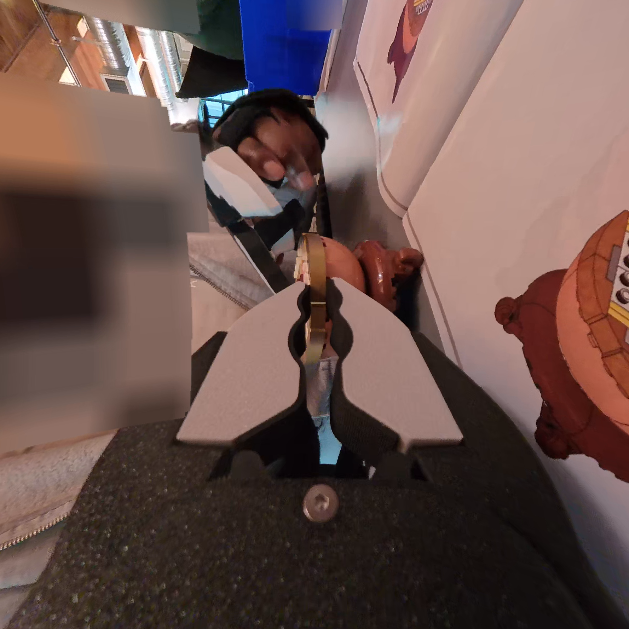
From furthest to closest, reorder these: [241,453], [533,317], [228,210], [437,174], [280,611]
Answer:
[228,210] > [437,174] > [533,317] > [241,453] > [280,611]

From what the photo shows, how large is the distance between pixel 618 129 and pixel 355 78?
269 millimetres

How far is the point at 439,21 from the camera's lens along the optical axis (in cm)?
12.3

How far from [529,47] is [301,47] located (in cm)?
35.7

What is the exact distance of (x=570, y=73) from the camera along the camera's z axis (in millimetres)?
77

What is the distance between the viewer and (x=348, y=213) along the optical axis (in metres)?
0.289

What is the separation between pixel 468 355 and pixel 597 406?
0.048 metres

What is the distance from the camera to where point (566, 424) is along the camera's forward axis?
8.2 cm

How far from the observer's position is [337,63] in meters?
0.328

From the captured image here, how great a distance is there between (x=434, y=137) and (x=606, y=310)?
112mm

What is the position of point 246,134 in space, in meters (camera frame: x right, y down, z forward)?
(-0.043, -0.115, 0.181)

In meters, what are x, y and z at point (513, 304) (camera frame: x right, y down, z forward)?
(0.071, -0.004, 0.098)

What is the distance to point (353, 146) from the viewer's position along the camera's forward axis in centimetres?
27.4

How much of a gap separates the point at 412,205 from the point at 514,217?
0.075 m

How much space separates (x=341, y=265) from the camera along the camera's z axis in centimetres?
15.5

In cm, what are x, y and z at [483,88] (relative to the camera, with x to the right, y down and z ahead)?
(6.8, -9.1, 11.0)

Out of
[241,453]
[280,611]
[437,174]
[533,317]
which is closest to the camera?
[280,611]

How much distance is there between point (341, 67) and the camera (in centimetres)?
30.8

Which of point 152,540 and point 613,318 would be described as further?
point 613,318

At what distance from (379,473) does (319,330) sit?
94 millimetres

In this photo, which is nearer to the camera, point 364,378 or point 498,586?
point 498,586

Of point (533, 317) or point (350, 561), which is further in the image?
point (533, 317)

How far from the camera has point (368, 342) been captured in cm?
9.0
